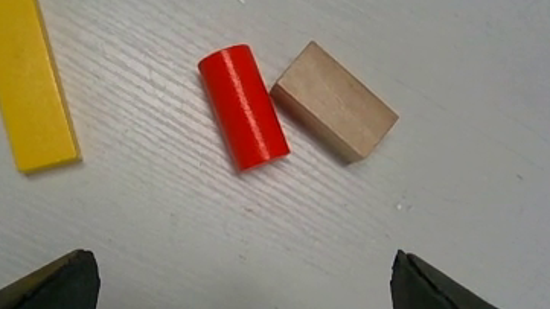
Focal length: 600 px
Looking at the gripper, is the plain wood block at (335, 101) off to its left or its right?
right
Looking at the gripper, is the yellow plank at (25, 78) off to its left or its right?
left
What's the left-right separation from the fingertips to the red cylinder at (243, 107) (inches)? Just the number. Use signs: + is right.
-0.2
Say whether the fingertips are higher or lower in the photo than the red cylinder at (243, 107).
lower
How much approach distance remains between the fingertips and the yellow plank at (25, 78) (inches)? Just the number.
4.4
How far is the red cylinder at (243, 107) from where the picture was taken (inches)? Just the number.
9.8
